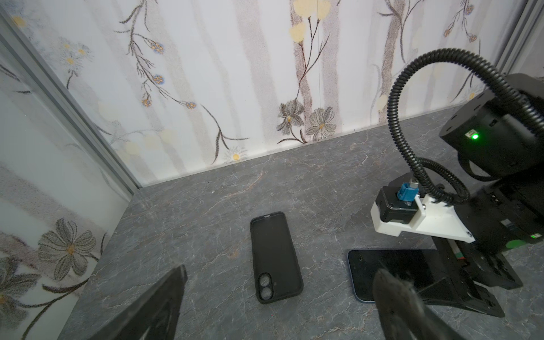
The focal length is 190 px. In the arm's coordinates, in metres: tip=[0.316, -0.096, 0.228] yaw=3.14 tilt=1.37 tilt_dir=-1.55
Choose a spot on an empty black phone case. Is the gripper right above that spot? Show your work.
Empty black phone case: at (275, 255)
Where the gripper would land: below the picture
Gap right in the picture ≈ -0.033 m
Gap up in the picture ≈ 0.131 m
Picture right, in the arm's axes = (cos(yaw), sin(yaw)) = (cos(3.14), sin(3.14)) = (-1.000, 0.002)
Picture up, in the arm's axes = (-sin(yaw), cos(yaw)) = (-0.002, -1.000)
Move = gap right * picture right + gap up * picture up = -0.033 * (-1.000, 0.002) + 0.131 * (-0.002, -1.000) = (0.033, -0.131) m
Target = tip + move = (0.316, -0.096) + (0.033, -0.131) = (0.349, -0.227) m
Distance to move = sqrt(0.033^2 + (-0.131)^2) = 0.135 m
Lined up (within 0.02 m)? 0.135 >= 0.02, so no
